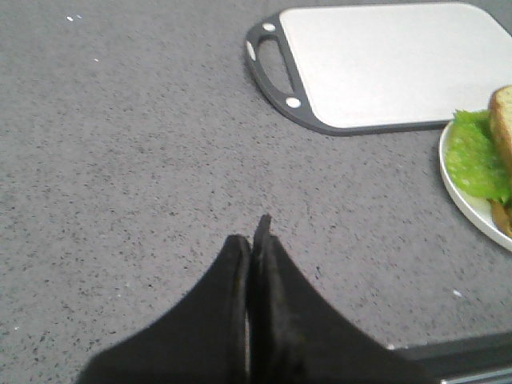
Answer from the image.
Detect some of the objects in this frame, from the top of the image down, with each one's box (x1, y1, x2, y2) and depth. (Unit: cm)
white cutting board: [260, 2, 512, 134]; 47.2 cm
sandwich: [445, 85, 512, 237]; 35.6 cm
green lettuce: [445, 110, 511, 204]; 35.6 cm
white plate: [439, 122, 512, 251]; 34.3 cm

